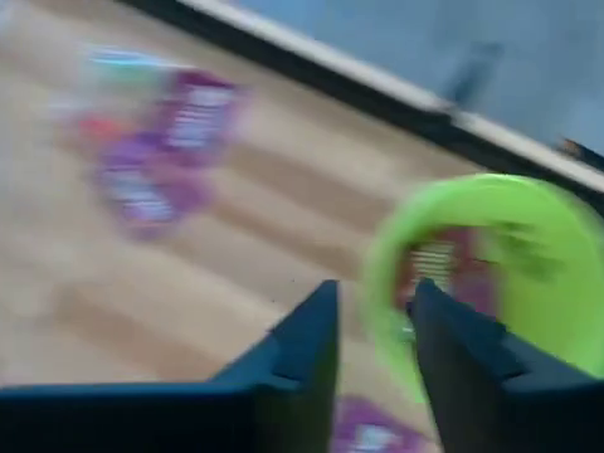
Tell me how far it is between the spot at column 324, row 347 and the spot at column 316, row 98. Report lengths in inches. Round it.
The distance is about 13in.

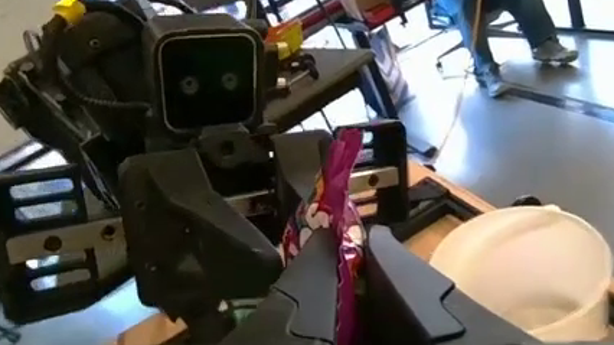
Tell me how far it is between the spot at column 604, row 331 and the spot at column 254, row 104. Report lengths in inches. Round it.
The distance is about 14in.

